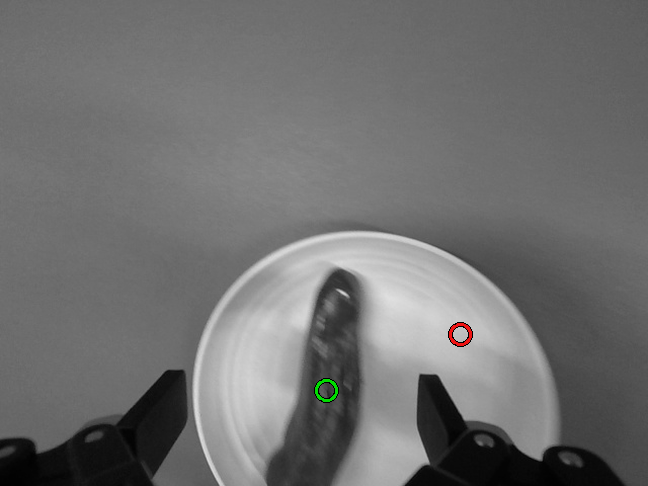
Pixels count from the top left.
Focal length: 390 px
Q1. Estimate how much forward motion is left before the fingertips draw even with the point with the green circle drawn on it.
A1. 48 millimeters

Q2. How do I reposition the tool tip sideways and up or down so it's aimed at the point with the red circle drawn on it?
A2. right: 83 millimeters / up: 10 millimeters

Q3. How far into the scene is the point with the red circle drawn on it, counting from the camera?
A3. 215 millimeters

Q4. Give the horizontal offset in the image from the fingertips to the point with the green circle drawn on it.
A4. right: 10 millimeters

